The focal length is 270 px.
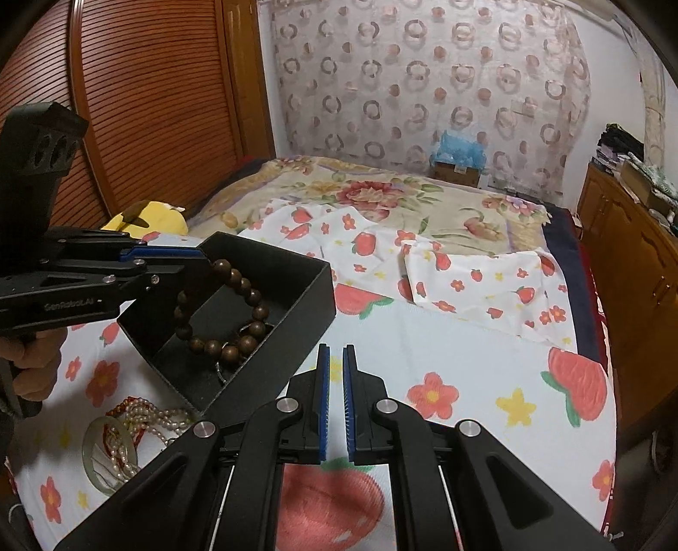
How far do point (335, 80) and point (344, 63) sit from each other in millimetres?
157

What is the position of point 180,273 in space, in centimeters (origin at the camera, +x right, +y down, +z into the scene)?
(-9.2, -0.2, 13.6)

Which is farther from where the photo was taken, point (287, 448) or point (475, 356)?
point (475, 356)

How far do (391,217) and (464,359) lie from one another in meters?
0.774

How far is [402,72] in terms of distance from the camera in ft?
4.545

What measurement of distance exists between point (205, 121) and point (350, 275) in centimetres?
95.4

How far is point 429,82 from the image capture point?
136.7cm

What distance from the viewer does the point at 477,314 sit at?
485 millimetres

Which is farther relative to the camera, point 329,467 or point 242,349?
point 242,349

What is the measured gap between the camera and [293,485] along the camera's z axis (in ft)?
0.396

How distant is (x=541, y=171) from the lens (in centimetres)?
132.4

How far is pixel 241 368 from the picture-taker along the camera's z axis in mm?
126

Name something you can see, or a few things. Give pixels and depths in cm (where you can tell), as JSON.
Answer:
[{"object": "black box", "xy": [302, 308], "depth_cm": 16.4}, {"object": "yellow plush toy", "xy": [151, 215], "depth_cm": 59.7}, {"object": "bracelet", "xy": [233, 308]}, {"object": "round glass dish", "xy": [103, 457]}, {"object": "pearl necklace", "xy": [138, 422]}, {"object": "strawberry-print cloth", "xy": [466, 368], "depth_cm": 17.2}]

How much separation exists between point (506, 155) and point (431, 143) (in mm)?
551

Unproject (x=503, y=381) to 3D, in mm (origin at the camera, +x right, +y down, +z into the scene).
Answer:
(123, 77, 158)

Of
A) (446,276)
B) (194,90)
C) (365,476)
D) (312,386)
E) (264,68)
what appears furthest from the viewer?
(264,68)

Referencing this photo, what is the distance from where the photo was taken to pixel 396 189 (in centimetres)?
106.7

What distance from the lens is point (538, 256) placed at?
0.617 metres
